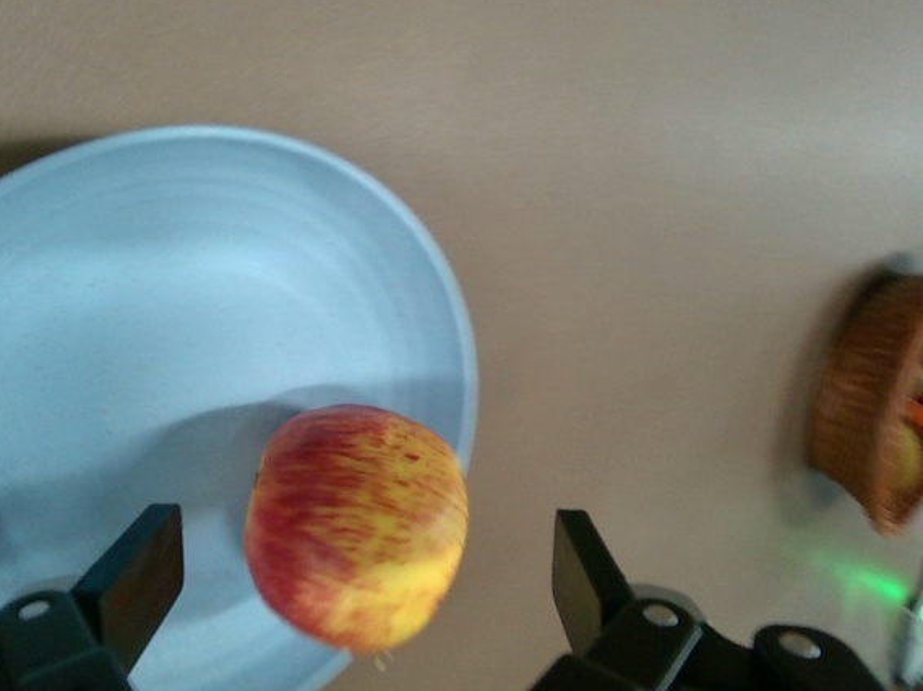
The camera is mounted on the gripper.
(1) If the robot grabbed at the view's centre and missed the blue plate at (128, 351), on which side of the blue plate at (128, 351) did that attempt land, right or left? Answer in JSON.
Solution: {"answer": "right"}
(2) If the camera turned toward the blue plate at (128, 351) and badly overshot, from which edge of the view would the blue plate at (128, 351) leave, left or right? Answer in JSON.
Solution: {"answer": "right"}
